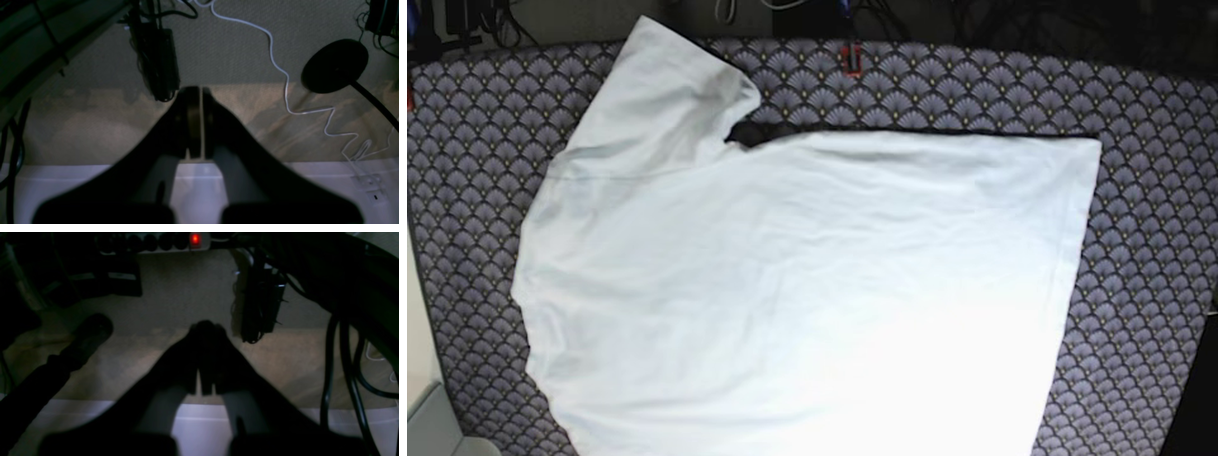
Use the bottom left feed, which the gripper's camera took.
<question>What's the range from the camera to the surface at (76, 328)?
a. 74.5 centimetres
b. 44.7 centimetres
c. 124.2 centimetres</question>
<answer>a</answer>
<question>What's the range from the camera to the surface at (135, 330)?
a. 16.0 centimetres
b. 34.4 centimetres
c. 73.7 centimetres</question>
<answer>c</answer>
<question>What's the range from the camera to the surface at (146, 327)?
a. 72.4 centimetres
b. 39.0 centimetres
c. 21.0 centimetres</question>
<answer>a</answer>
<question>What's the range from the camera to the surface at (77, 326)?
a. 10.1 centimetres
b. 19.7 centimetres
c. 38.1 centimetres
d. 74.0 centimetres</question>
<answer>d</answer>
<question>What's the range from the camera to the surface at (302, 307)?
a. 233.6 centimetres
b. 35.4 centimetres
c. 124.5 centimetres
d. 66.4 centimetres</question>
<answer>d</answer>
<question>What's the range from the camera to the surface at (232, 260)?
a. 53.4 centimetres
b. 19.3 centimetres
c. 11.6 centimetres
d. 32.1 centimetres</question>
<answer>a</answer>
